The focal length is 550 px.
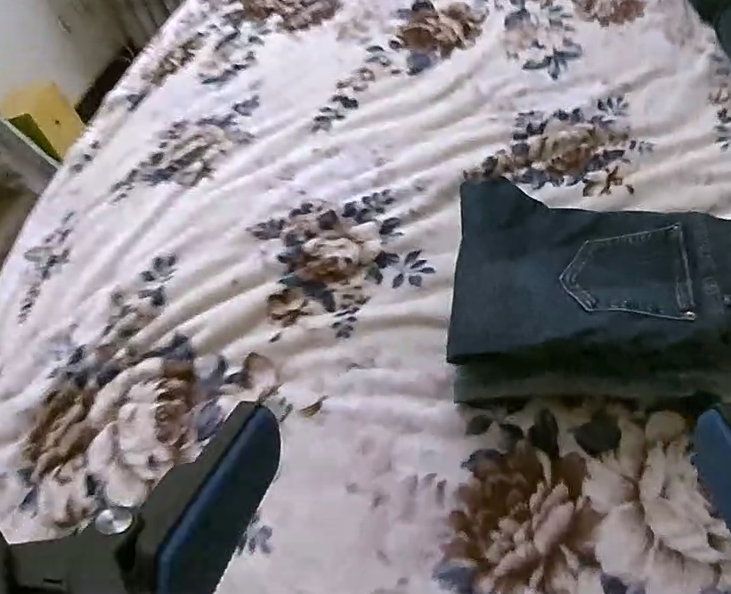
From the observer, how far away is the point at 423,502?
0.490 m

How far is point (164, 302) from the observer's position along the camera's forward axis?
2.266 ft

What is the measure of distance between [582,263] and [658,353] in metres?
0.121

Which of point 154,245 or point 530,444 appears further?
point 154,245

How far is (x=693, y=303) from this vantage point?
0.435 m

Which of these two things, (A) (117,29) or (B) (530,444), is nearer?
(B) (530,444)

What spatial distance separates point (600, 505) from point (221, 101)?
0.848 m

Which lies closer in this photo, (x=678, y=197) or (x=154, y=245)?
(x=678, y=197)

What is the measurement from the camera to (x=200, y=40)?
104.7cm

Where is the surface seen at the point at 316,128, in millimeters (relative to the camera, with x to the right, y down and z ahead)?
(-80, -250, 789)

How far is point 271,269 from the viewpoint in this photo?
0.675 m

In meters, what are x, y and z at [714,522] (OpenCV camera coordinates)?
(0.313, 0.225, 0.401)

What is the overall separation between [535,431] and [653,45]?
660 mm

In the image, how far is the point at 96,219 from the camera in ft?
2.725

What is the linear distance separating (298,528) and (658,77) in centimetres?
78.5

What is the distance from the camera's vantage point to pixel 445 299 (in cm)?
58.9

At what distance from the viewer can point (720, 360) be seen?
0.440 meters
